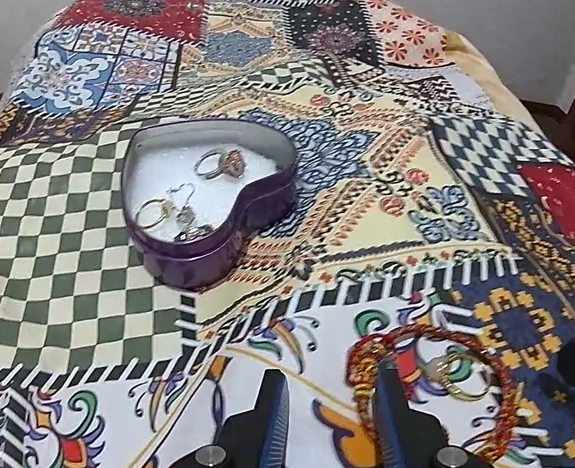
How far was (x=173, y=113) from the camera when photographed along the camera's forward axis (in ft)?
0.977

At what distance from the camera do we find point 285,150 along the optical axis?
0.218 meters

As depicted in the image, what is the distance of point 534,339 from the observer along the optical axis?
0.139 meters

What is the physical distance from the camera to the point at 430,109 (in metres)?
0.370

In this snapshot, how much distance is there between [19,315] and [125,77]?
36.5 centimetres

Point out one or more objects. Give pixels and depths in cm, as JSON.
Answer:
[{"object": "patchwork bedspread", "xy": [461, 204], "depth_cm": 21.5}, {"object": "purple heart-shaped tin", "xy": [211, 204], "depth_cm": 19.7}]

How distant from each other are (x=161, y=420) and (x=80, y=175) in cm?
16.7

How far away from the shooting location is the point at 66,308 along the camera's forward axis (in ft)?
0.580

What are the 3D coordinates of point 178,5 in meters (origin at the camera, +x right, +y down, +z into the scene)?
(-0.194, -0.394, 0.578)

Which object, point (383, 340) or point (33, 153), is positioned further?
point (33, 153)

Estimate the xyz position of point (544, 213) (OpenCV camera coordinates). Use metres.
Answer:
(0.188, -0.020, 0.247)

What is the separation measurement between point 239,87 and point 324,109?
7.8cm

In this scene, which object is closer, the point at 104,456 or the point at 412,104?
the point at 104,456

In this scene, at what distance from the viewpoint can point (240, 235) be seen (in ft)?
0.641

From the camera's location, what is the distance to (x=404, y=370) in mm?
131

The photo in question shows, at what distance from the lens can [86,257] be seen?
0.198 meters

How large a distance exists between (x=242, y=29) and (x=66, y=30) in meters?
0.287

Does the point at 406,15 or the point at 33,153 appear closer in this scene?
the point at 33,153
